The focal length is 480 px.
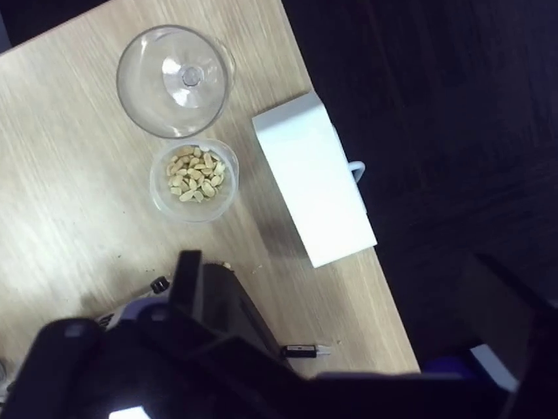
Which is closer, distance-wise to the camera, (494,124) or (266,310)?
(266,310)

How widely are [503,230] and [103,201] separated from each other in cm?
137.8

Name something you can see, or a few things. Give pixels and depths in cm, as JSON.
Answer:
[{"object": "table", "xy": [23, 208], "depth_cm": 59.0}]

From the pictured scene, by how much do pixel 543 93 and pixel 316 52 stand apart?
2.202 feet

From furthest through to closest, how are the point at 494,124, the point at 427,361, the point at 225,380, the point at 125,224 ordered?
the point at 427,361, the point at 494,124, the point at 125,224, the point at 225,380

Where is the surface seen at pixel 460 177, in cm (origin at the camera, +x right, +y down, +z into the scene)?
(55.5, -9.7, 151.9)

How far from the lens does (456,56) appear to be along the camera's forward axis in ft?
4.582

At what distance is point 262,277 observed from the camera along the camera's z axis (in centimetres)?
61.7

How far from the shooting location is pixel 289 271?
616 mm

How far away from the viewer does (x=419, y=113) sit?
1442 millimetres

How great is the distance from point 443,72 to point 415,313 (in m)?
0.788

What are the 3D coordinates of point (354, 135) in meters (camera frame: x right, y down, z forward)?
(0.221, -0.221, 1.449)

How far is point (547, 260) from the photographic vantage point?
1637 mm

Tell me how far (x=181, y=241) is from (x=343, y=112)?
3.084 ft

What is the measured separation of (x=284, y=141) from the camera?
0.502 m

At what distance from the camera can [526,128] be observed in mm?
1482

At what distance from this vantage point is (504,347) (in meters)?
0.139

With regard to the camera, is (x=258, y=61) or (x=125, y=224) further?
(x=125, y=224)
